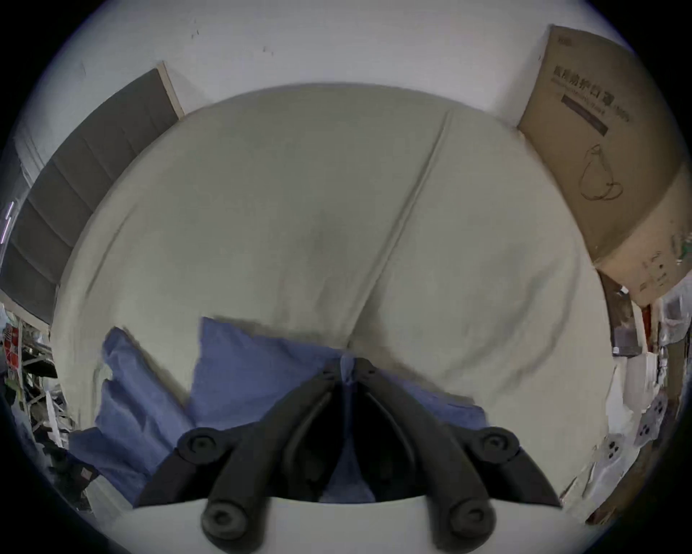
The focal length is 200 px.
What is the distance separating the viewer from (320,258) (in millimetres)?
191

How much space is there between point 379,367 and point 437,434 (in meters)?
0.105

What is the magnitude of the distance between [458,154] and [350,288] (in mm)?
302

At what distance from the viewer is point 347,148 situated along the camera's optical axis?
0.891ft

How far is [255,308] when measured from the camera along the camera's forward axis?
6.80 inches

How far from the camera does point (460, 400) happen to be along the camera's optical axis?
134 mm

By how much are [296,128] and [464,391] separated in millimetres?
458

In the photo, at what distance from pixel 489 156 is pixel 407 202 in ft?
0.845

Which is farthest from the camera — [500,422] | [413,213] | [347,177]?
[347,177]

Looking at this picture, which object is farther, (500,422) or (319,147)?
(319,147)

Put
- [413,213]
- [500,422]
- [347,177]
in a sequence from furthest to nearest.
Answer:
[347,177]
[413,213]
[500,422]

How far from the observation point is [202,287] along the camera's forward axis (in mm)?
182

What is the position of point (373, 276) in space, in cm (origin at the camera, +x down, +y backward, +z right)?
(-0.1, -18.3, 2.4)

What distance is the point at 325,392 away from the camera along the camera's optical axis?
0.077 meters

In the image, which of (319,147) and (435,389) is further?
(319,147)

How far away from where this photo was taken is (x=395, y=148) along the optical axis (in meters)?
0.272

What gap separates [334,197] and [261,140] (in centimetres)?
22.4

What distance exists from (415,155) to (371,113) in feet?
0.608

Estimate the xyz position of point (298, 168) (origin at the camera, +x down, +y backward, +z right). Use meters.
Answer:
(-0.149, -0.251, -0.065)

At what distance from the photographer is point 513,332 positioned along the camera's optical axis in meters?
0.155

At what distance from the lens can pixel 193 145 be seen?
0.342 metres

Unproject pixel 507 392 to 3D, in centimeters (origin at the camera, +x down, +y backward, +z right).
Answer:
(10.8, -13.1, 15.1)
